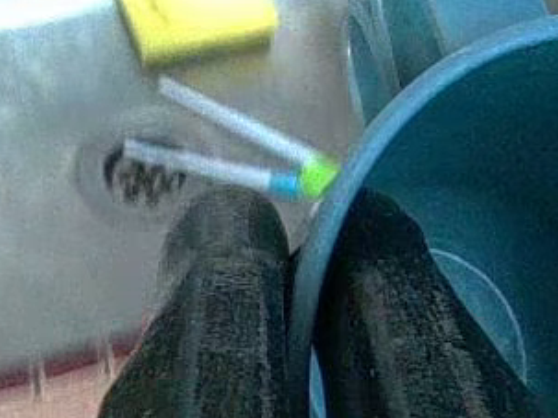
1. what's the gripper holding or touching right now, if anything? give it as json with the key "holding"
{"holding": "the rim of a teal-blue round container"}
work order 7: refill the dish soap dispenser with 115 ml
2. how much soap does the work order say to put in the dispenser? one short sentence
the work order says to put in 115 ml.
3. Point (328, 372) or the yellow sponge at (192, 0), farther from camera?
yellow sponge at (192, 0)
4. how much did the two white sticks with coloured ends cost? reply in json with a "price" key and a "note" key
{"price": null, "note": "can't tell the price from a photo"}
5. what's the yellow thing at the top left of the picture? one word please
sponge
